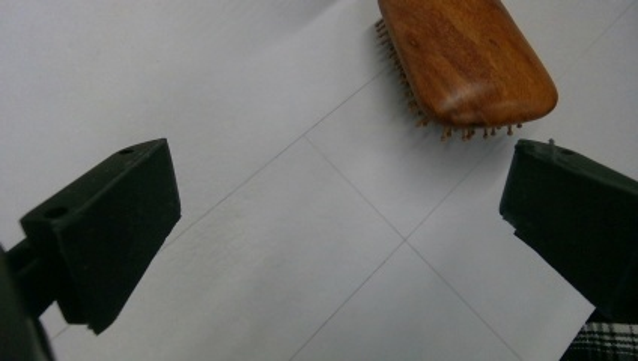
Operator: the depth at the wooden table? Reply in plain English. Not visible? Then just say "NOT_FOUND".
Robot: NOT_FOUND
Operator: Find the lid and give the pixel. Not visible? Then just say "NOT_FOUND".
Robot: NOT_FOUND
